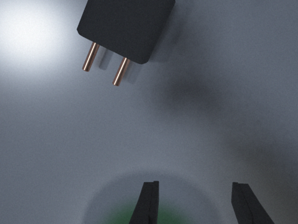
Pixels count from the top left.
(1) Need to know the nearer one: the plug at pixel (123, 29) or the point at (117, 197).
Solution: plug at pixel (123, 29)
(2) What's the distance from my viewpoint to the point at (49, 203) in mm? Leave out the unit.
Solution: 216
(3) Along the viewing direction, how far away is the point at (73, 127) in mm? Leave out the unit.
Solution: 200
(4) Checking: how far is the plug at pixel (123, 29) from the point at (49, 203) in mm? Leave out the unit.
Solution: 133
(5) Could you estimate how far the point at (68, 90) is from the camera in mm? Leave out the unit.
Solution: 195
